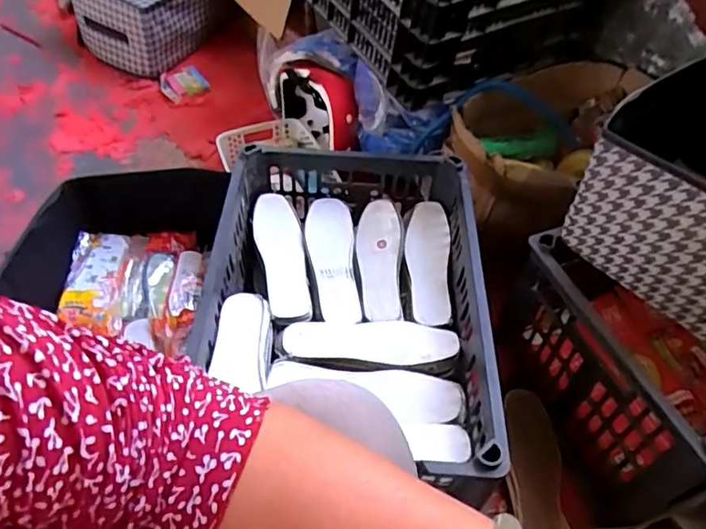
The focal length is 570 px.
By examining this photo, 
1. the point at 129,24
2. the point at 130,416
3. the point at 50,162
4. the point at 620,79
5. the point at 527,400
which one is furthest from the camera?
the point at 129,24

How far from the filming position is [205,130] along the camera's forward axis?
138.9 cm

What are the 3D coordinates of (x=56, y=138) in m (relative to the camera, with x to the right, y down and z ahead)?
(-0.725, -0.308, 1.372)

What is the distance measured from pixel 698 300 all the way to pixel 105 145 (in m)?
1.21

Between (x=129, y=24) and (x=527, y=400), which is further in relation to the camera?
(x=129, y=24)

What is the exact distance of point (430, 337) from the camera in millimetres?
754

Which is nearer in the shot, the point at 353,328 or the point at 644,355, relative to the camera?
the point at 353,328

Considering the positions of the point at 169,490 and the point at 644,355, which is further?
the point at 644,355

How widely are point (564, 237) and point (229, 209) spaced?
1.496 ft

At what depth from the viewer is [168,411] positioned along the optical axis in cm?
29.1

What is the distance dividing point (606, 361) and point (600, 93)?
586 mm

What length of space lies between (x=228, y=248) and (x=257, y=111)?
698 mm

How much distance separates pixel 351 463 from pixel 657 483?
2.007 ft

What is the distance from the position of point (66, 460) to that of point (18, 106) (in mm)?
1573

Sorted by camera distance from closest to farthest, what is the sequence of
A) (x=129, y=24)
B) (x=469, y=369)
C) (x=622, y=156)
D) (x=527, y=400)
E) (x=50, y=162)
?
(x=622, y=156) < (x=469, y=369) < (x=527, y=400) < (x=50, y=162) < (x=129, y=24)

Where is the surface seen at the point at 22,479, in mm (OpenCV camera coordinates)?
(-131, 85, 223)

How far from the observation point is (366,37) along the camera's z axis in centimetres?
103.0

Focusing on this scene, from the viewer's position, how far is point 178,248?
1057mm

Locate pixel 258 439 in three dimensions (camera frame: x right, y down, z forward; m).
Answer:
(-0.050, 0.093, 0.300)

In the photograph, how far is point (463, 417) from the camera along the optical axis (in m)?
0.69

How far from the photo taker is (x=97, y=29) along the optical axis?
5.020 ft

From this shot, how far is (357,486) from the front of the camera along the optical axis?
0.952 ft

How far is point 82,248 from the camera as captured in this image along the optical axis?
1.02m
